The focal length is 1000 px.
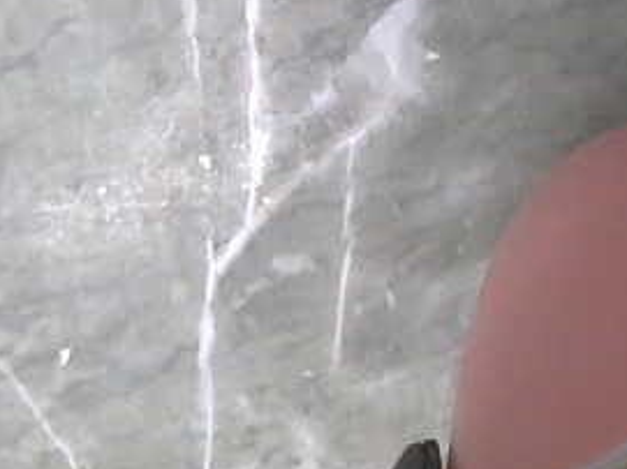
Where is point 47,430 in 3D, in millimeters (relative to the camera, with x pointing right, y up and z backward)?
(-64, -49, -260)

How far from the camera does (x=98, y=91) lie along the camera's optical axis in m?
0.21

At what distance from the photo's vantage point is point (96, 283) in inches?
9.35

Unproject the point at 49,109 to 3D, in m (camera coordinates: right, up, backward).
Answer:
(-0.050, 0.024, -0.218)

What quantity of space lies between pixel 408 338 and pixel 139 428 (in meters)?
0.07

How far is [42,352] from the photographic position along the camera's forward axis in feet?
0.81

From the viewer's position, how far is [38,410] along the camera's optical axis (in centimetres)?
25.7

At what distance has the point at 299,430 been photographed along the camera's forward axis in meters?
0.26

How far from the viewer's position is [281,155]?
21.9 centimetres

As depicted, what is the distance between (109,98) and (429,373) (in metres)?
0.09

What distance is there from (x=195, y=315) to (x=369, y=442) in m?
0.06

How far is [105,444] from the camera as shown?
261 millimetres

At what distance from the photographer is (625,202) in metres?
0.15

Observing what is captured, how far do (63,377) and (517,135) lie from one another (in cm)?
12.2

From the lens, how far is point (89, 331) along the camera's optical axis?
0.24 m

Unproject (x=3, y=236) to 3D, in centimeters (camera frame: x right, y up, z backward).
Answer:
(-6.4, -0.2, -23.4)

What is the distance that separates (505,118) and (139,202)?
0.261 ft
